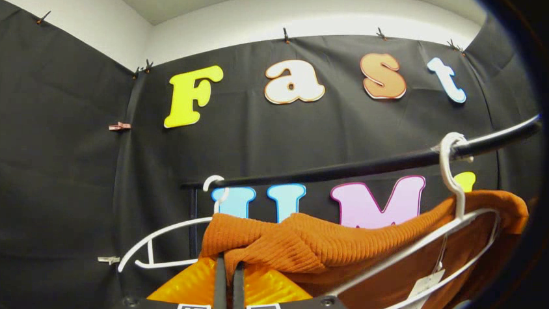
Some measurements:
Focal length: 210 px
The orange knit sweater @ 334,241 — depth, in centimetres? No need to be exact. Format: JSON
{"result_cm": 13}
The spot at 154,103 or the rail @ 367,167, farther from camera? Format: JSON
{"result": "spot at 154,103"}
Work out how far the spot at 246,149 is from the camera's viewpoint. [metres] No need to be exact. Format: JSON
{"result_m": 0.75}
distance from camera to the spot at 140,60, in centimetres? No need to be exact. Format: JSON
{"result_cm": 143}
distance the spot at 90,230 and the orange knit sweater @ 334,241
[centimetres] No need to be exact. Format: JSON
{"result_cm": 96}
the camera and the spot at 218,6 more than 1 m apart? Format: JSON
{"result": true}
